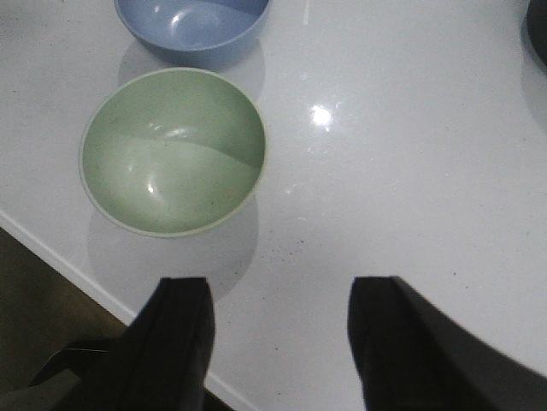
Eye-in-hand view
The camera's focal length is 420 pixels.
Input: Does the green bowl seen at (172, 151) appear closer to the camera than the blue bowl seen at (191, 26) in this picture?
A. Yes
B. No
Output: A. Yes
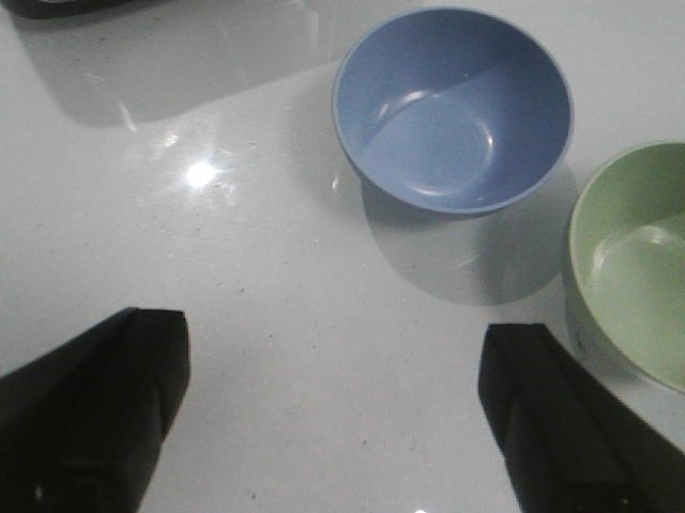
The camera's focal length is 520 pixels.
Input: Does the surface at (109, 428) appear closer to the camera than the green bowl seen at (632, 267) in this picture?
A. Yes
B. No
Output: A. Yes
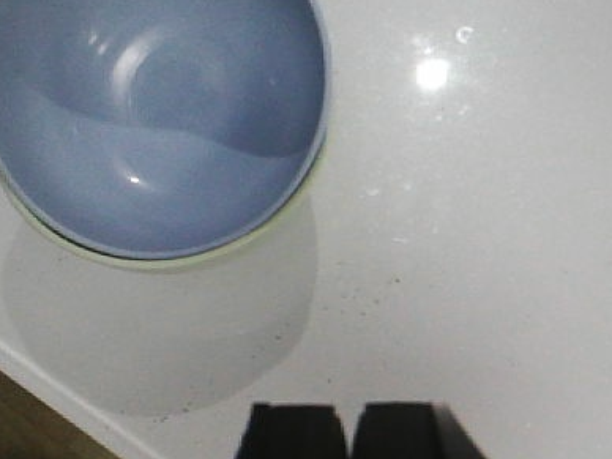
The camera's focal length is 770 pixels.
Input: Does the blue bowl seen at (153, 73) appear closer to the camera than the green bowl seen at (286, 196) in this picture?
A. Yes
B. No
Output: B. No
